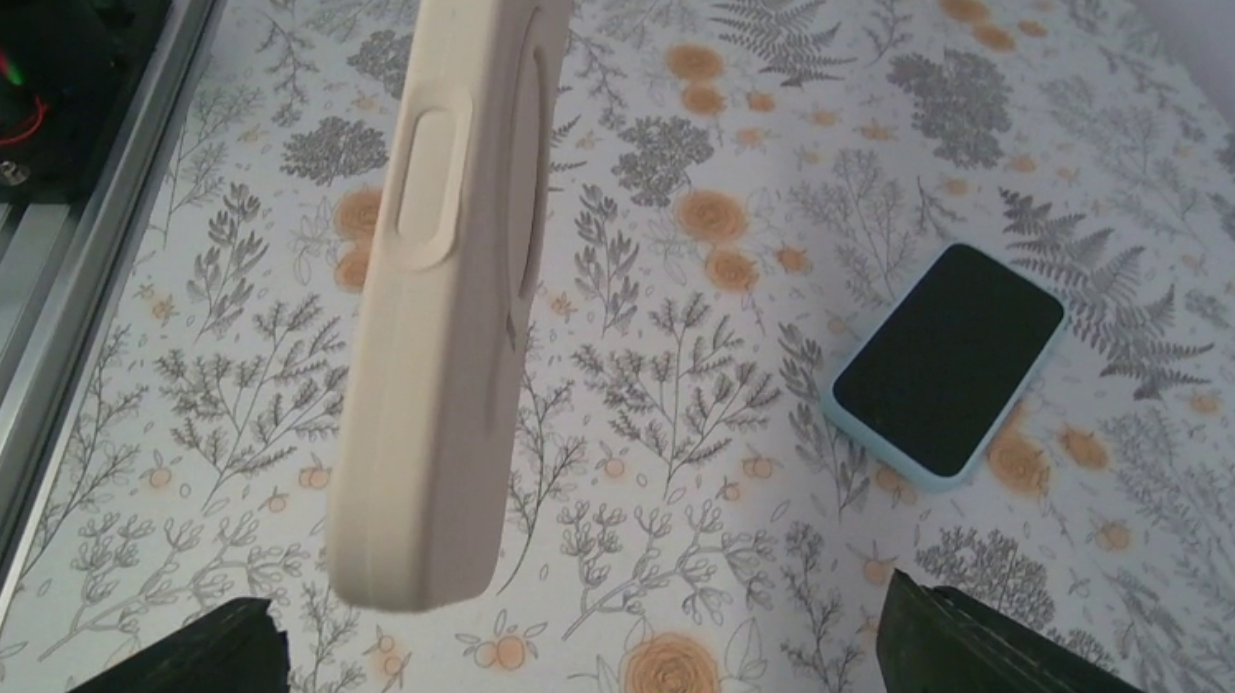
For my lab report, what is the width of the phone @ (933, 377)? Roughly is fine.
0.07m, roughly.
